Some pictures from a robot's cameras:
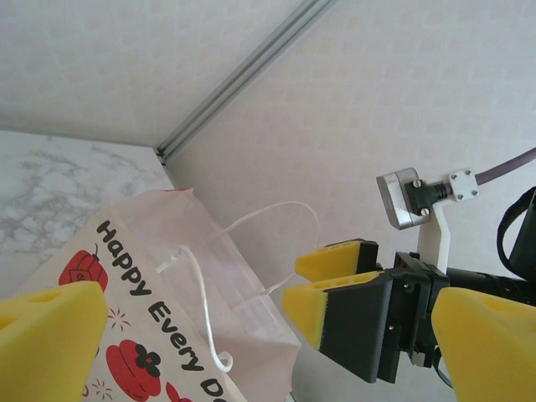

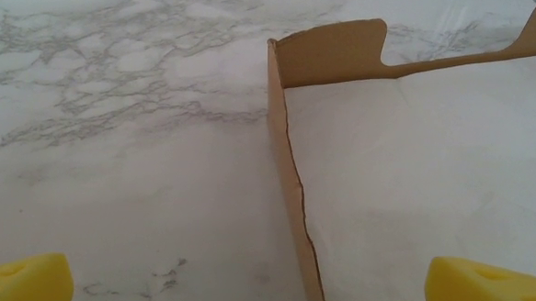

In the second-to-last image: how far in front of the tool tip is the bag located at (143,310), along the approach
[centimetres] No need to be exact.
11 cm
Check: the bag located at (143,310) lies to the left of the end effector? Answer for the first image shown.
yes
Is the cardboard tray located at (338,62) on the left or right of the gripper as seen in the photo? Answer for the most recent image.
right
